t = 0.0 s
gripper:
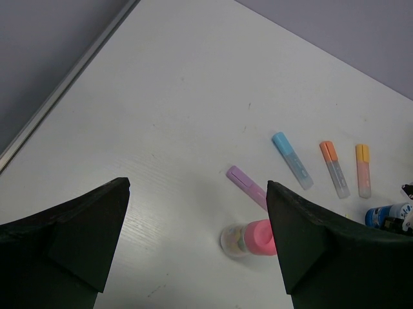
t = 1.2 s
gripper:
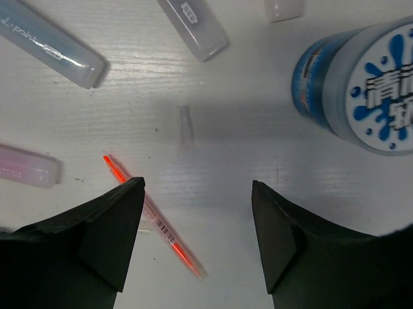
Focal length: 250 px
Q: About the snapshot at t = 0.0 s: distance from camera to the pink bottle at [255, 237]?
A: 29.1 centimeters
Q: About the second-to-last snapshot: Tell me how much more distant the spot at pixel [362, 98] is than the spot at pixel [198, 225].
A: 20.9 centimeters
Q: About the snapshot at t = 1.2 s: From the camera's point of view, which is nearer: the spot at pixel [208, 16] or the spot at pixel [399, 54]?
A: The spot at pixel [399, 54]
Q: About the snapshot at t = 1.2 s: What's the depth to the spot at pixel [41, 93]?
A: 17.9 centimeters
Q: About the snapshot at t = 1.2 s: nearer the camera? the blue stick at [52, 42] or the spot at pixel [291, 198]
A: The blue stick at [52, 42]
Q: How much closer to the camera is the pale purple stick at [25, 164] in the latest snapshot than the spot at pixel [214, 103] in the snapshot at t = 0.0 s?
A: 29.9 centimeters
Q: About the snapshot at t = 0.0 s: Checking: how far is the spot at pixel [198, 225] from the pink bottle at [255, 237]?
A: 13.1 centimeters
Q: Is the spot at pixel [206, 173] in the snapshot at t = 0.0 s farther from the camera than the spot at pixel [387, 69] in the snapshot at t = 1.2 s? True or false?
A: True
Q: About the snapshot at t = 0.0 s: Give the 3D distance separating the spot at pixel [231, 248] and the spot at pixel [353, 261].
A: 32.5 centimeters
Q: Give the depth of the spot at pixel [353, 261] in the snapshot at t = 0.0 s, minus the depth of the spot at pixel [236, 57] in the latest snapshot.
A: -11.2 centimeters
